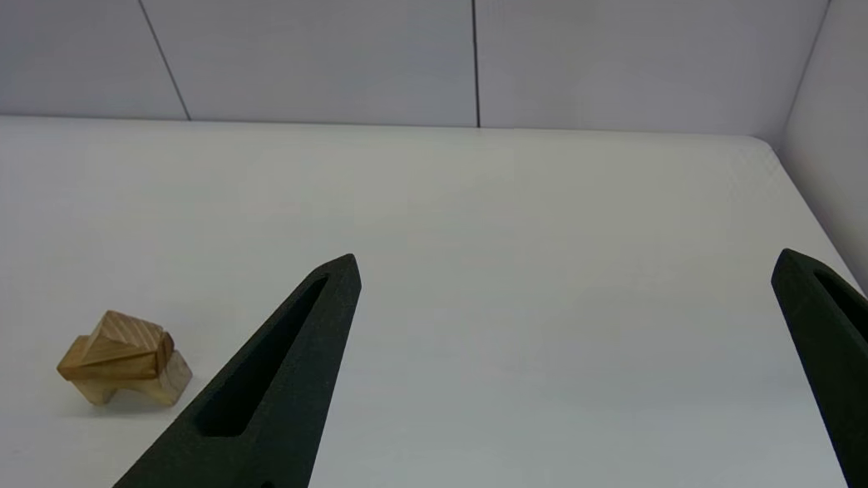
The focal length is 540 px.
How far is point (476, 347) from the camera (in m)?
0.417
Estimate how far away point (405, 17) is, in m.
0.621
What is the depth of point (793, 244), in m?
0.519
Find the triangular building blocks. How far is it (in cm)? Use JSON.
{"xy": [125, 340], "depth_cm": 35.3}
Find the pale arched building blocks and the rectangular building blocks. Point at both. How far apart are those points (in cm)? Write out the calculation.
Pale arched building blocks: pixel (160, 387), depth ≈ 36.1 cm
Rectangular building blocks: pixel (82, 365), depth ≈ 34.7 cm
Difference in the image plane ≈ 4.5 cm
Depth difference = 36.1 − 34.7 = 1.4 cm
Total distance = √(difference in the image plane² + depth difference²) = √(4.5² + 1.4²) = 4.7 cm
